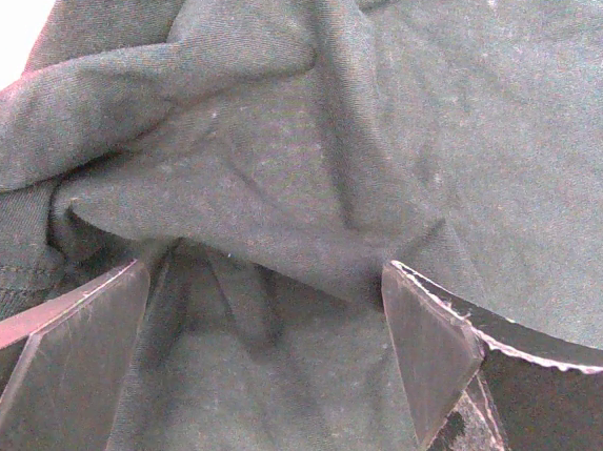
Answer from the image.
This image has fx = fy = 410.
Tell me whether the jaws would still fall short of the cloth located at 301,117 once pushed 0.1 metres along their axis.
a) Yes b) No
b)
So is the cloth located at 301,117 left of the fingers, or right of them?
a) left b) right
b)
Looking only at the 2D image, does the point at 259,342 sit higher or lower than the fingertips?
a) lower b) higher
a)
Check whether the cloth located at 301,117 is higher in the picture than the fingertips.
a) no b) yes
b)
